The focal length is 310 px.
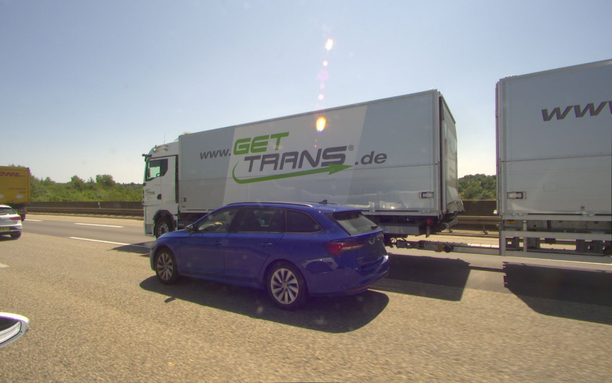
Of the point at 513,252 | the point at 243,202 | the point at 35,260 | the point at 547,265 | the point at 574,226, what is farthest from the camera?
the point at 35,260

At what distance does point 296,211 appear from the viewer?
4487 mm

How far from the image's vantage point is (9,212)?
1258cm

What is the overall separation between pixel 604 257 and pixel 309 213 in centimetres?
571

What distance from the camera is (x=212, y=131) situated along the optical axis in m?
9.66

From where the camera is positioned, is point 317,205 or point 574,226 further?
point 574,226

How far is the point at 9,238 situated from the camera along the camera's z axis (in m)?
12.8

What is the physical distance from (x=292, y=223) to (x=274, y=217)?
294 millimetres

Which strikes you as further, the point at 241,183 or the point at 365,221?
the point at 241,183

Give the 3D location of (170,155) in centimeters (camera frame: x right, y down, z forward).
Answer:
(-471, -140, 1086)

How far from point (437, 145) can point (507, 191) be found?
4.97ft

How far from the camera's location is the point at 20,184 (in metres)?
24.1

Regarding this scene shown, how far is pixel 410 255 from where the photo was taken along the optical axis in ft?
28.2

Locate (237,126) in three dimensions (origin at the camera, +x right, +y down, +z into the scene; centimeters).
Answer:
(-200, -198, 911)

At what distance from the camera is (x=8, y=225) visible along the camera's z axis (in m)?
12.5

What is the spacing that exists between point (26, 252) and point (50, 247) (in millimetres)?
1087

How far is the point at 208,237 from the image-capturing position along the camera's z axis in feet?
16.6

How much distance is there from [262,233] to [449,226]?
13.4ft

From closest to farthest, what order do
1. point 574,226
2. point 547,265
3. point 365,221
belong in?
point 365,221 → point 574,226 → point 547,265

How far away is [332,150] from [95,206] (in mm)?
33702

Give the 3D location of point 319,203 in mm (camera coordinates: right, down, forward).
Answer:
(226, 97, 5393)

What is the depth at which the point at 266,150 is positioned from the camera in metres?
8.65

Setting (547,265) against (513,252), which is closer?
(513,252)
